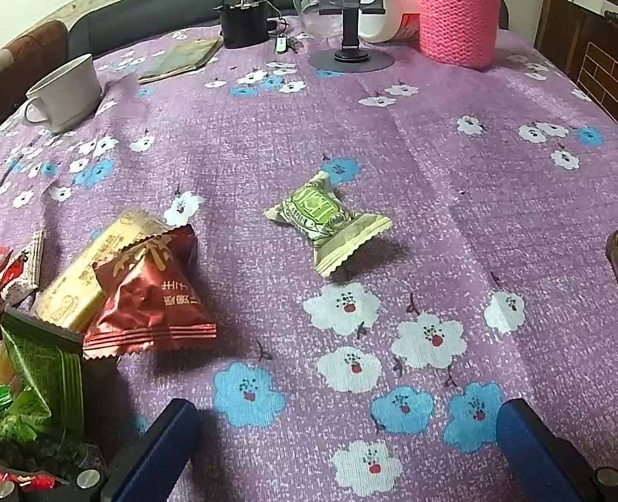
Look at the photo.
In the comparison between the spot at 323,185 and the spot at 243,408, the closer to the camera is the spot at 243,408.
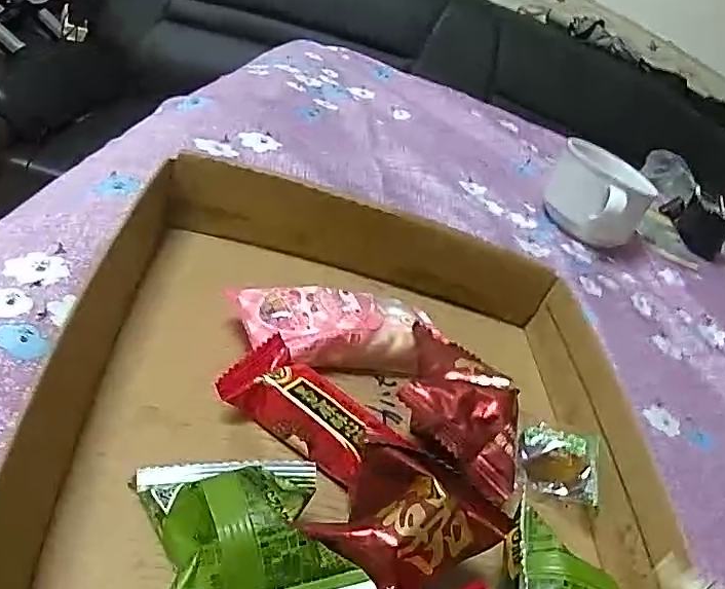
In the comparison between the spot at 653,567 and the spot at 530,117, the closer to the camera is the spot at 653,567.
